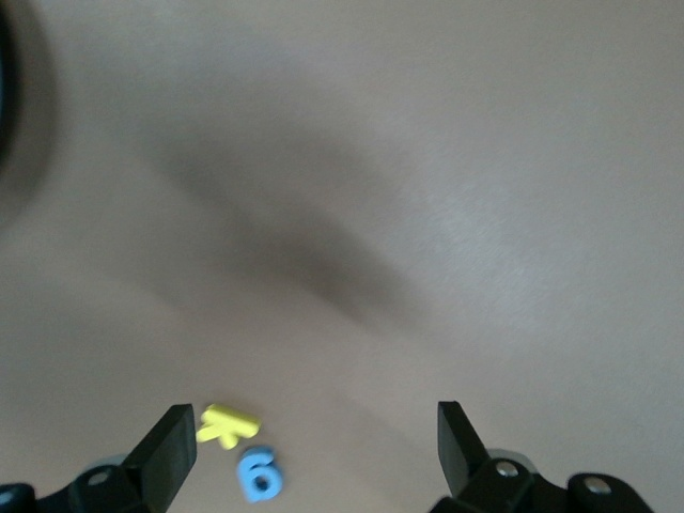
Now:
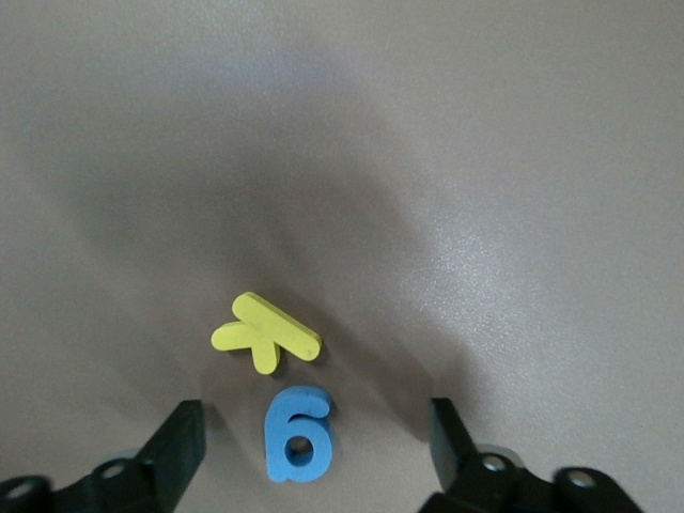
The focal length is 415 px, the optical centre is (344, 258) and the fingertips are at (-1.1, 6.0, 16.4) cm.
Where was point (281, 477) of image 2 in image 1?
[254, 499]
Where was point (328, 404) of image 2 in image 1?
[272, 455]
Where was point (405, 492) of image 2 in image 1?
[342, 499]
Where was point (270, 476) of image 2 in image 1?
[247, 500]
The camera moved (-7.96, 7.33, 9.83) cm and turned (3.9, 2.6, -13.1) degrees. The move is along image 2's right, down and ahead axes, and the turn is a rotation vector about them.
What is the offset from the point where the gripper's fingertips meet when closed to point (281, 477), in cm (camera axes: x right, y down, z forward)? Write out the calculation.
In image 1: (254, 499)
Lens distortion: small
With the camera's turn undone = (254, 499) rotated by (-3.9, -2.6, 13.1) degrees = (171, 511)
Disparity in x = 171 - 281 = -110 px
Pixels from centre = 171 - 344 = -173 px
Depth = (focal length * move right - pixels from centre * move ahead) / disparity = (415 * (-7.96) - (-173) * 9.83) / (-110) = (-3303.4 - (-1700.59)) / (-110) = -1602.81 / (-110) = 14.6 cm
Right of the camera = (x - centre x) * depth / focal length = (281 - 344) * 14.6 / 415 = -2.2 cm
Down from the camera = (y - centre y) * depth / focal length = (477 - 258) * 14.6 / 415 = 7.7 cm
From the fingertips = (right, down, depth) - fingertips = (-2.2, 7.7, 14.6) - (-1.1, 6.0, 16.4) = (-1.1, 1.7, -1.8) cm
Between the fingers? maybe
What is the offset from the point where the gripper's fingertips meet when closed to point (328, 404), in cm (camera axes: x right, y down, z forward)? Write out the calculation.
In image 1: (272, 455)
Lens distortion: small
With the camera's turn undone = (272, 455) rotated by (-3.9, -2.6, 13.1) degrees = (201, 468)
Disparity in x = 201 - 328 = -127 px
Pixels from centre = 201 - 344 = -143 px
Depth = (focal length * move right - pixels from centre * move ahead) / disparity = (415 * (-7.96) - (-143) * 9.83) / (-127) = (-3303.4 - (-1405.69)) / (-127) = -1897.71 / (-127) = 14.9 cm
Right of the camera = (x - centre x) * depth / focal length = (328 - 344) * 14.9 / 415 = -0.6 cm
Down from the camera = (y - centre y) * depth / focal length = (404 - 258) * 14.9 / 415 = 5.2 cm
From the fingertips = (right, down, depth) - fingertips = (-0.6, 5.2, 14.9) - (-1.1, 6.0, 16.4) = (0.5, -0.8, -1.5) cm
Between the fingers? yes
